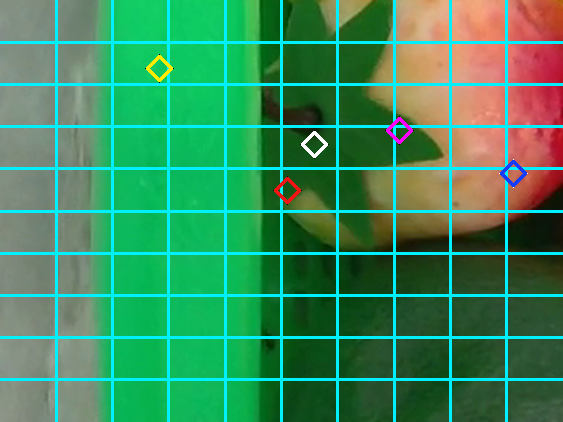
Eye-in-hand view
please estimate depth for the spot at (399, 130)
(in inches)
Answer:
~4.9 inches
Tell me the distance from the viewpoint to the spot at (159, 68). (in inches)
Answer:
~2.8 inches
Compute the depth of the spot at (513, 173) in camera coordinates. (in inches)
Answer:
~4.9 inches
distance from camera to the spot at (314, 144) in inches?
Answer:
~5.2 inches
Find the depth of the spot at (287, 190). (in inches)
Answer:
~5.4 inches
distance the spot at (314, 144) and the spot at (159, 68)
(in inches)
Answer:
~2.4 inches
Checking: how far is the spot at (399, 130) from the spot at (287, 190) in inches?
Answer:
~0.9 inches
